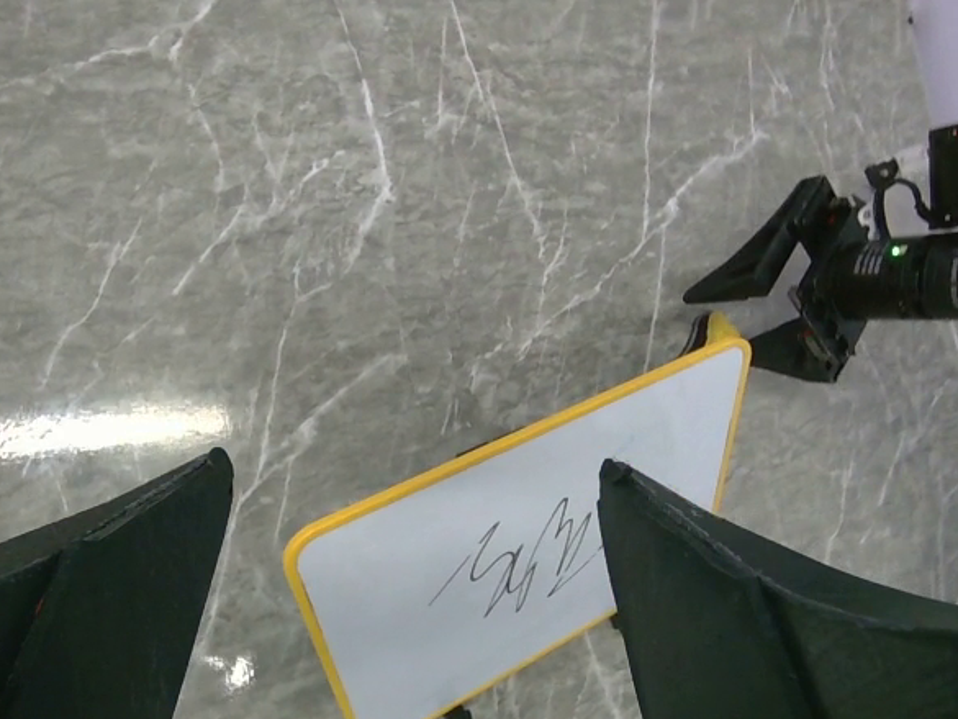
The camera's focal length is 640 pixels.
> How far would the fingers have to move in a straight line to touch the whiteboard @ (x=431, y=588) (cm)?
Around 22.4 cm, I'd say.
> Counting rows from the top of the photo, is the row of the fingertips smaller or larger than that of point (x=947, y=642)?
The row number is smaller for the fingertips.
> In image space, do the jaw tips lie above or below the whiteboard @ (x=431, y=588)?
The jaw tips appear above the whiteboard @ (x=431, y=588) in the photo.
